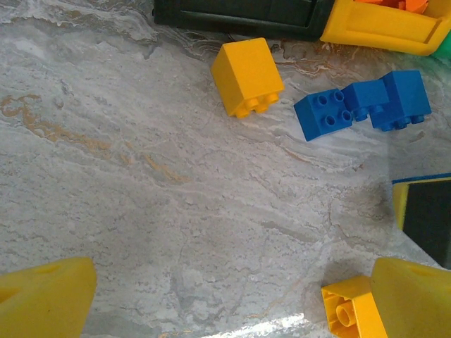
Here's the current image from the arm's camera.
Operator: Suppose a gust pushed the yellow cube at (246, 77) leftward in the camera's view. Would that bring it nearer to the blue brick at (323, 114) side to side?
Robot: No
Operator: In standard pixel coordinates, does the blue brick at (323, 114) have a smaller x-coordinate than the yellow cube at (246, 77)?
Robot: No
